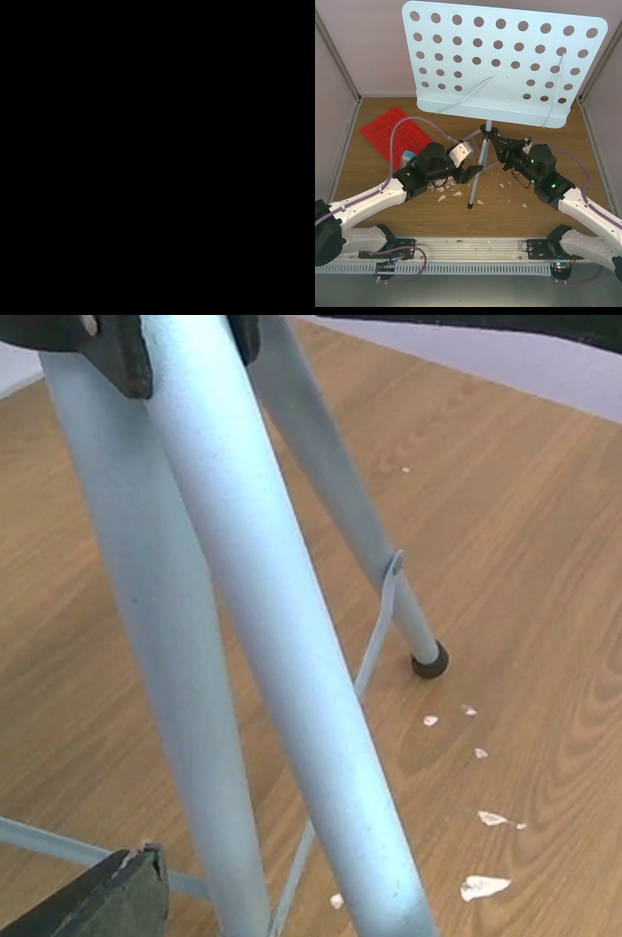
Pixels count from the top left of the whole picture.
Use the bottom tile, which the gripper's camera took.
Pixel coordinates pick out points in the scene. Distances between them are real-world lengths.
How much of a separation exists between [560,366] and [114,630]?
0.434 m

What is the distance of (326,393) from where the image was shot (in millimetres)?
602

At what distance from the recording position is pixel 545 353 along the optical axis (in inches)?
24.01

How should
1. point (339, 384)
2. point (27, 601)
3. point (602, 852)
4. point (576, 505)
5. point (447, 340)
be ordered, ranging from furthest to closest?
1. point (447, 340)
2. point (339, 384)
3. point (576, 505)
4. point (27, 601)
5. point (602, 852)

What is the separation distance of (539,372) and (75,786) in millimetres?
503

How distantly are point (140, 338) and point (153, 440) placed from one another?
0.033m

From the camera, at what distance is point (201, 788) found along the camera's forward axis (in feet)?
0.536

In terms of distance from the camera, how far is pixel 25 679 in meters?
0.403

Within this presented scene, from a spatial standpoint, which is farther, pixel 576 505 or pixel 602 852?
pixel 576 505

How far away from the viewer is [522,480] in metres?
0.518

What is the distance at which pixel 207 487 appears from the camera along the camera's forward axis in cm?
9.4

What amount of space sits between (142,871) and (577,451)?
1.742 feet

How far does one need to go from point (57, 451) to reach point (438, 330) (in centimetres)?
35.2

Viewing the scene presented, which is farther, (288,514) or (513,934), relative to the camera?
(513,934)

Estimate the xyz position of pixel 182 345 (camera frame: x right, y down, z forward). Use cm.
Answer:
(-1.5, -3.3, 8.8)

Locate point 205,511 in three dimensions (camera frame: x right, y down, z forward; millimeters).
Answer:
(-13, -15, 96)

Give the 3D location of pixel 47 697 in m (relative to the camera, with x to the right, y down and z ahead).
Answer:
(-0.134, 0.037, 0.393)

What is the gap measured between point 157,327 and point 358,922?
91 millimetres

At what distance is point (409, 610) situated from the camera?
0.343m

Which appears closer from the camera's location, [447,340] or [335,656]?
[335,656]

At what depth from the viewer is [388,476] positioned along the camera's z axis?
523 mm

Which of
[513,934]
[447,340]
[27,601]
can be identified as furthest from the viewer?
[447,340]

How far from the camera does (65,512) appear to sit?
49.9cm
